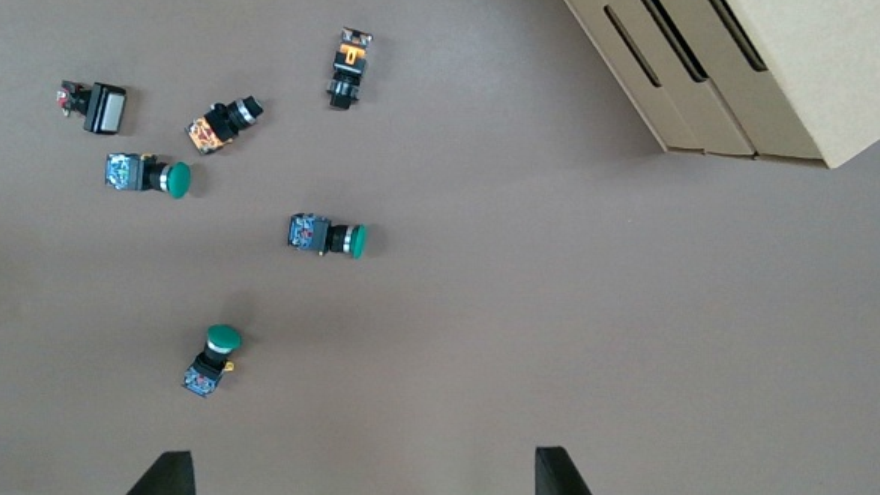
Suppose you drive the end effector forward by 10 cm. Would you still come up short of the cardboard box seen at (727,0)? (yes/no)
yes
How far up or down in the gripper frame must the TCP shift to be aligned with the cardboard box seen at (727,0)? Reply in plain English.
Estimate: 18.8 cm up.
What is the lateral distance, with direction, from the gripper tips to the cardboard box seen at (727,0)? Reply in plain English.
21.2 cm to the right to line up with the cardboard box seen at (727,0).
